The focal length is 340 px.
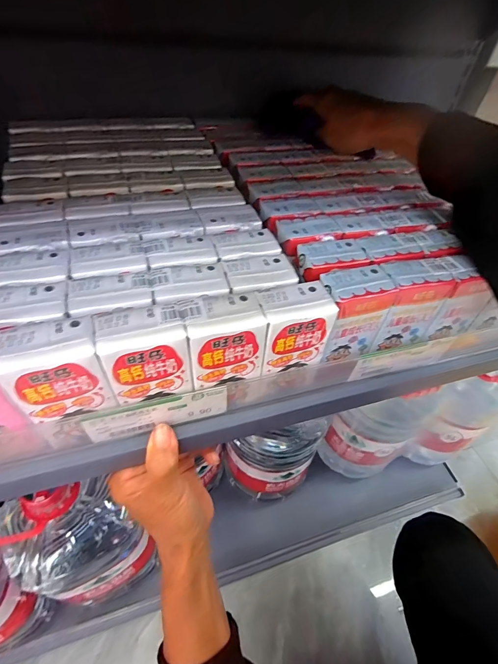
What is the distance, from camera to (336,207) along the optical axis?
316 millimetres

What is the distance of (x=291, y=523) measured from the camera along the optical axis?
63.0 centimetres

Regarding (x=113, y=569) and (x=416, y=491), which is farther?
(x=416, y=491)

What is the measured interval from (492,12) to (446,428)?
596 millimetres

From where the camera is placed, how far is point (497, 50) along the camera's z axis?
0.542m

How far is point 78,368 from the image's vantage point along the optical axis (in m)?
0.191

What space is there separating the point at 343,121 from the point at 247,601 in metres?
0.751

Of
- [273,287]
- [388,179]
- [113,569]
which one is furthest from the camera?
[113,569]

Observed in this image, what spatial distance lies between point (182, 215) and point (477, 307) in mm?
263

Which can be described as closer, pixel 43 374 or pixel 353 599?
pixel 43 374

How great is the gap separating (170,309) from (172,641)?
266 mm

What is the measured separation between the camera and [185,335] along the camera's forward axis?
0.201 metres

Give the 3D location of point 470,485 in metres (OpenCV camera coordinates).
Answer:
(0.538, 0.372, 0.795)

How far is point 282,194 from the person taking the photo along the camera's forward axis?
0.328 metres

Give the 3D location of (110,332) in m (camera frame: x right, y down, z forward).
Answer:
(-0.078, 0.001, 0.196)

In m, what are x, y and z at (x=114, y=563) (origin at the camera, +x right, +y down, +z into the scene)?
(-0.161, 0.280, 0.405)

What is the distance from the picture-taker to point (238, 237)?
274 millimetres

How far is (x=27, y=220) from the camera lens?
269mm

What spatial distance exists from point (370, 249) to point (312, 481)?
0.515 meters

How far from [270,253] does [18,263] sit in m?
0.173

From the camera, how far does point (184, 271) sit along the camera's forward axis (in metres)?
0.237

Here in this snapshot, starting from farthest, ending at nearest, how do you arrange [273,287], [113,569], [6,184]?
[113,569], [6,184], [273,287]

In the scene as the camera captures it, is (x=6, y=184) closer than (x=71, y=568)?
Yes
